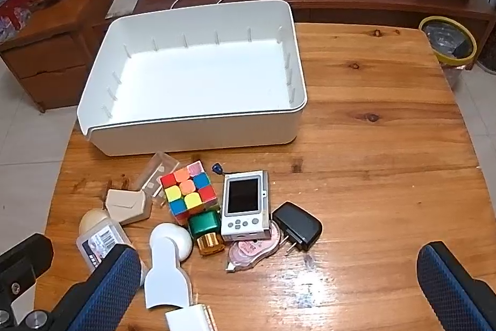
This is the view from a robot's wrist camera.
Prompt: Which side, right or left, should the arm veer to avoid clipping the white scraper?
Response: right

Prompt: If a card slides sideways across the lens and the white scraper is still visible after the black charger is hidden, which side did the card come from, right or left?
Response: right

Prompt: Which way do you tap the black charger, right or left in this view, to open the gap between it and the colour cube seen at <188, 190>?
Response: right

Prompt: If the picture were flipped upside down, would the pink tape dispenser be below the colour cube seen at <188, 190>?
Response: no

